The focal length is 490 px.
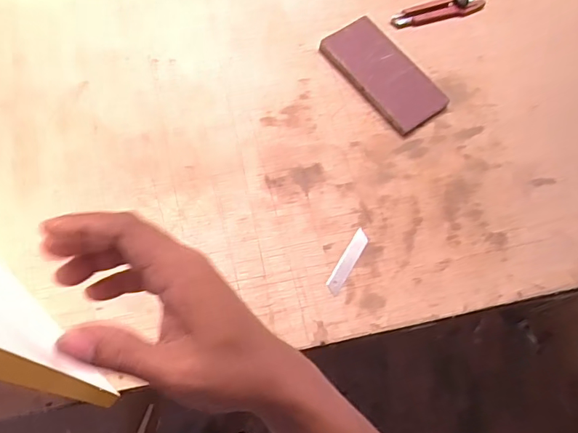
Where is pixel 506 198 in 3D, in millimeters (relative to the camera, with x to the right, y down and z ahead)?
(291, -23, 705)

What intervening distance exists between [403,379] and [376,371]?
75mm

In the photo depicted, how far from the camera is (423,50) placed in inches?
31.22

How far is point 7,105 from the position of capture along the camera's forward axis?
665mm

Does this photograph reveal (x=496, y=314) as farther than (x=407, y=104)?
Yes

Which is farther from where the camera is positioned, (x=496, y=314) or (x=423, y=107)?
(x=496, y=314)

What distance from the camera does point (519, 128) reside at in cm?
73.9

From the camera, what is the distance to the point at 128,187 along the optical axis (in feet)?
2.08

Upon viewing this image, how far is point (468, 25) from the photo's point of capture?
0.81m

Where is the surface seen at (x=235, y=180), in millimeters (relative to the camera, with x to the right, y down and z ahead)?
(-73, -47, 654)

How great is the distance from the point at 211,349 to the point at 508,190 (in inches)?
22.92

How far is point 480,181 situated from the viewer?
2.339 ft

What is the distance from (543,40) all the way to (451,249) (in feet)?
1.29

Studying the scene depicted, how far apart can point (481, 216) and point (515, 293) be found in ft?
0.36

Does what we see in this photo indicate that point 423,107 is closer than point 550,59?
Yes

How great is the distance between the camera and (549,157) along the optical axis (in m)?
0.71

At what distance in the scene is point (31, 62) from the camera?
70.0 centimetres

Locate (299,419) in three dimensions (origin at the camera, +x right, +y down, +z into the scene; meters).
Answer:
(0.005, 0.116, 0.278)

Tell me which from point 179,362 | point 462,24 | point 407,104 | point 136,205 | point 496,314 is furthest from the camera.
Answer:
point 496,314

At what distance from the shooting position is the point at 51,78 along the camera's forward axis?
0.69m

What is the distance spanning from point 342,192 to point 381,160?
0.08 meters

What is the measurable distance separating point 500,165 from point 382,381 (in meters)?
0.86

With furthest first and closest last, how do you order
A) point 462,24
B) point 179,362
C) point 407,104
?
point 462,24
point 407,104
point 179,362
